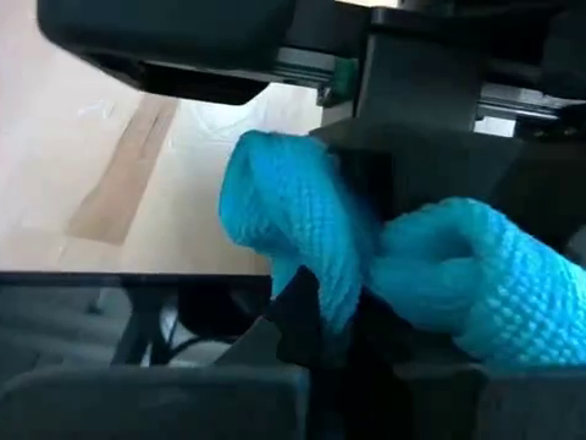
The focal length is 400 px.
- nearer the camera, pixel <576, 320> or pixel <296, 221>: Pixel <576, 320>.
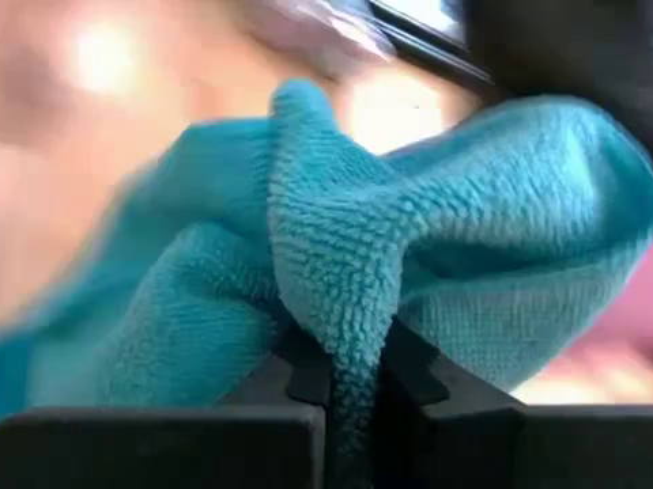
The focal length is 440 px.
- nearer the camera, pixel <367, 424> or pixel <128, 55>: Pixel <367, 424>.
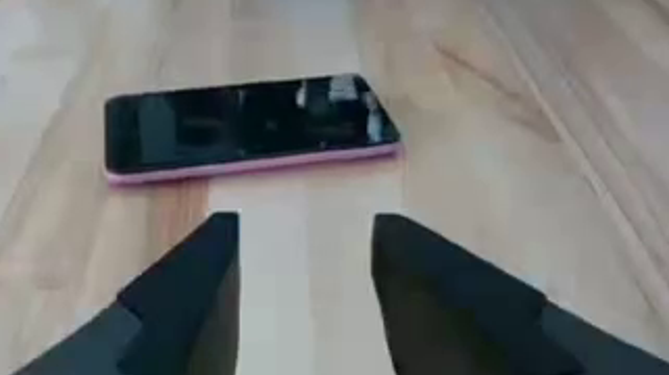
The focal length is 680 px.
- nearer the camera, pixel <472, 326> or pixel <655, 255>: Pixel <472, 326>.
